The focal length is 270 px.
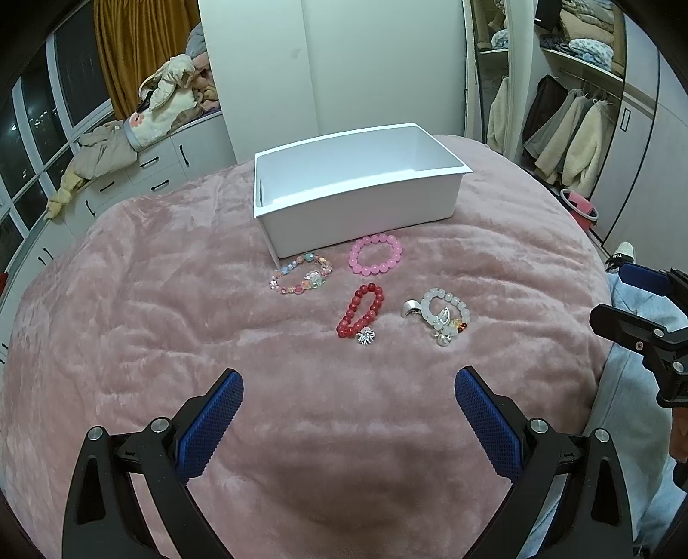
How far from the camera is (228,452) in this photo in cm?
20.8

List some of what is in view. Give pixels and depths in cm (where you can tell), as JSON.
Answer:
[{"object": "pink bracelet", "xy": [376, 254]}, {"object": "silver charm", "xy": [366, 335], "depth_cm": 28.2}, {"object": "empty white box", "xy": [357, 201], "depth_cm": 31.3}, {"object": "pink blanket", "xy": [172, 300], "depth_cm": 31.2}]

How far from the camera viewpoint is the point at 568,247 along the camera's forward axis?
12.51 inches

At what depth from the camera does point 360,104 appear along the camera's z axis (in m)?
1.02

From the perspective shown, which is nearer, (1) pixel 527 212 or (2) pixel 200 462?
(2) pixel 200 462

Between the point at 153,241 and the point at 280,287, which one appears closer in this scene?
the point at 280,287

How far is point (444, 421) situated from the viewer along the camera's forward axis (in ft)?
0.71

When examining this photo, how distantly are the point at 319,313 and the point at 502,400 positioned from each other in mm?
243

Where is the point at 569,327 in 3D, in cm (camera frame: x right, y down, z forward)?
(28.4, 4.0, 24.6)

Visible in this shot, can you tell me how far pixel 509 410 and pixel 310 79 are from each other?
3.872 feet

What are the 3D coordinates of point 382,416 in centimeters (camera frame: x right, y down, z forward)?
(3.3, 11.2, 22.8)

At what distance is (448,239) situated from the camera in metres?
0.35

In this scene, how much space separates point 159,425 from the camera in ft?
0.20

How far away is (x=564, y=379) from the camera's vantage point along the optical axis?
0.21 meters

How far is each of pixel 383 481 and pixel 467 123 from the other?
5.103 ft

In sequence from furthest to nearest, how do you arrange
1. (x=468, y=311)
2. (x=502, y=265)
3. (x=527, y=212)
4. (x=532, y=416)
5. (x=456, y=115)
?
(x=456, y=115) → (x=527, y=212) → (x=502, y=265) → (x=468, y=311) → (x=532, y=416)

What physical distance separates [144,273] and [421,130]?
52.2 centimetres

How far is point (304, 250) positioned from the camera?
0.36 meters
